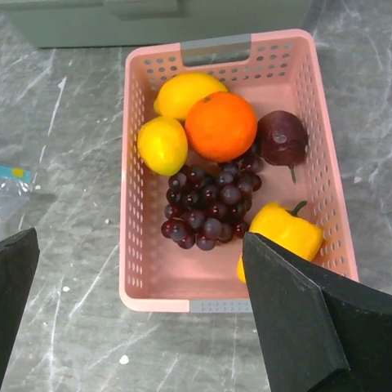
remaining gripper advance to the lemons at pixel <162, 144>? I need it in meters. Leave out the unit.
0.183

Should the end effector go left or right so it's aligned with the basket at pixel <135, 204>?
left

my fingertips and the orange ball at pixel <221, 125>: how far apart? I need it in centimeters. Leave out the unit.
23.8

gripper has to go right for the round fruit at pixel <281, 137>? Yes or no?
yes

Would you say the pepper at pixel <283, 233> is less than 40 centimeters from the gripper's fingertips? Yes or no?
yes

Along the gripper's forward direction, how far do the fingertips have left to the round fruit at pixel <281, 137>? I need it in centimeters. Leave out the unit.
21.2

